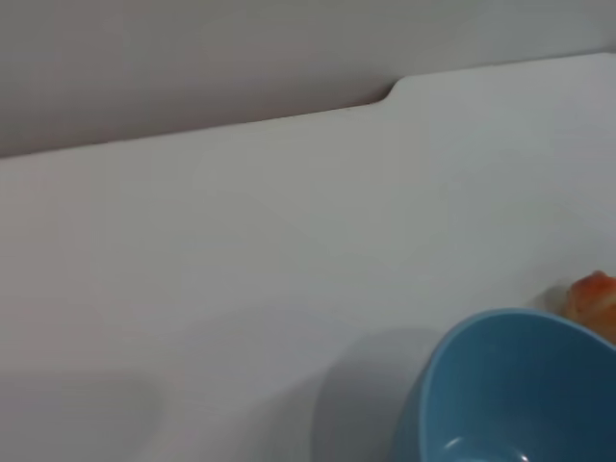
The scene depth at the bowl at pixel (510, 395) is 29 cm.
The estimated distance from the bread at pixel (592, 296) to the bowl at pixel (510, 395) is 11 cm.
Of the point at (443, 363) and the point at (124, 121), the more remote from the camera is the point at (124, 121).
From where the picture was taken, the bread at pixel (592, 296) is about 36 cm away.
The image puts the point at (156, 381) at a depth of 26 cm.
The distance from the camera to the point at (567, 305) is 38 cm.
